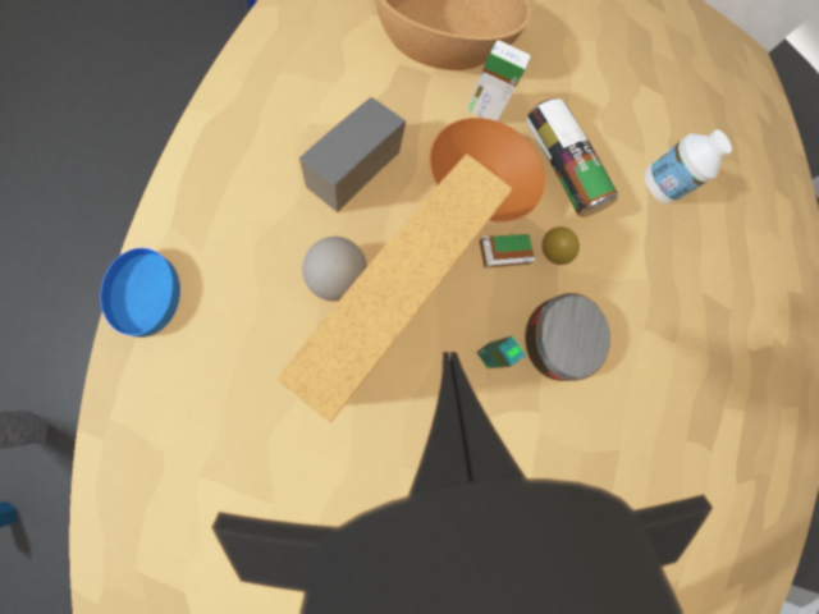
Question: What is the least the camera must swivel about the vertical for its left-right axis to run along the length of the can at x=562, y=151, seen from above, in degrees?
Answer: 67°.

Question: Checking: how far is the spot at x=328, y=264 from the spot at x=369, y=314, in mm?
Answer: 108 millimetres.

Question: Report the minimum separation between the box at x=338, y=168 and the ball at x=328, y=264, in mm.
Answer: 37 millimetres.

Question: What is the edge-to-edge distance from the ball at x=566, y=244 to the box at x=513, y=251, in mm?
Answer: 11 millimetres.

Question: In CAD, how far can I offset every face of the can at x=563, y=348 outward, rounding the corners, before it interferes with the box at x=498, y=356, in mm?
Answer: 28 millimetres.

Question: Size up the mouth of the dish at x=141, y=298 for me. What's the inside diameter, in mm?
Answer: 85 millimetres.

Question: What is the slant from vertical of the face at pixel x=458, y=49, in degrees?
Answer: 9°.

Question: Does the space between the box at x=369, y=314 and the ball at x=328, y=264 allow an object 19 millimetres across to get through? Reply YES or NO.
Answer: NO.

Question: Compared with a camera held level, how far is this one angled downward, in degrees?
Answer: 77°.

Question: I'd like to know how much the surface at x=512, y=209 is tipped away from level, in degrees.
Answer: 42°.

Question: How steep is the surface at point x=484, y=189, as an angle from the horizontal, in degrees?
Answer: 0°.

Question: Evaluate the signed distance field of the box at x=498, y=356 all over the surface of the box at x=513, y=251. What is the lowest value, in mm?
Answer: 73 millimetres.

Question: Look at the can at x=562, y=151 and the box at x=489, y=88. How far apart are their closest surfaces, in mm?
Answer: 28 millimetres.

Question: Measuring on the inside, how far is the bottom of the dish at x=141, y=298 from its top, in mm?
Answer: 18 millimetres.

